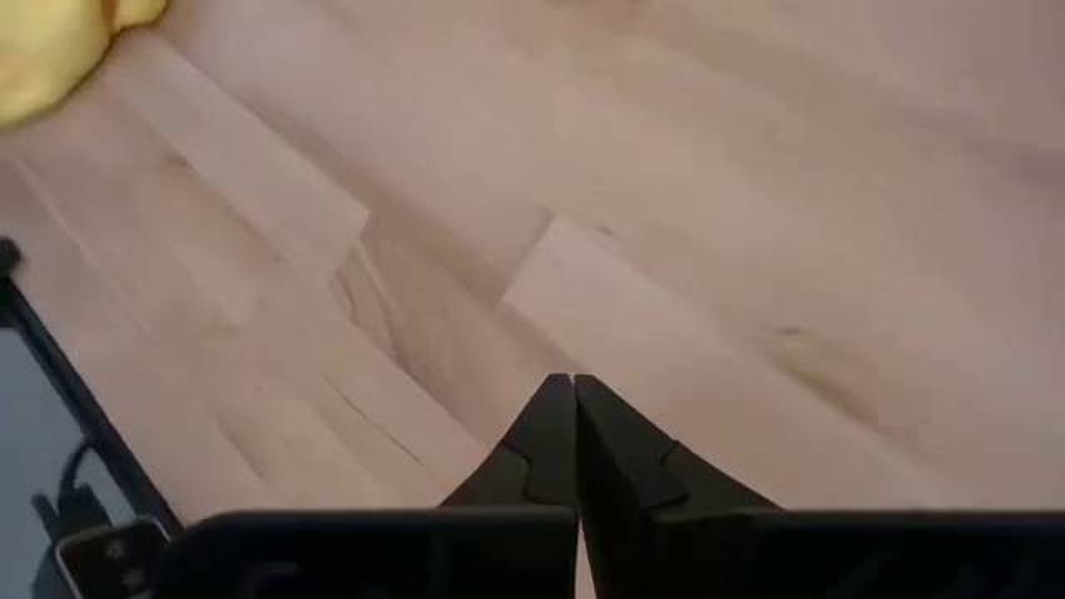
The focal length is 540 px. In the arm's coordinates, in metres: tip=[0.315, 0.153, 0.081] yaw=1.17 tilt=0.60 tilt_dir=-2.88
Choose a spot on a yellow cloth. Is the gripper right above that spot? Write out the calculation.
Yellow cloth: at (57, 32)
Spot straight below the gripper: (660, 380)
Offset right in the picture ≈ -0.356 m
Offset up in the picture ≈ 0.207 m
Picture right, in the arm's axes = (cos(yaw), sin(yaw)) = (cos(1.17), sin(1.17)) = (0.390, 0.921)
Picture up, in the arm's axes = (-sin(yaw), cos(yaw)) = (-0.921, 0.390)
Move = offset right × picture right + offset up × picture up = -0.356 × (0.390, 0.921) + 0.207 × (-0.921, 0.390) = (-0.329, -0.247) m
Target = tip + move = (0.315, 0.153) + (-0.329, -0.247) = (-0.014, -0.094) m
Distance to move = √((-0.329)² + (-0.247)²) = 0.411 m
Lined up (within 0.02 m)? 0.411 ≥ 0.02, so no
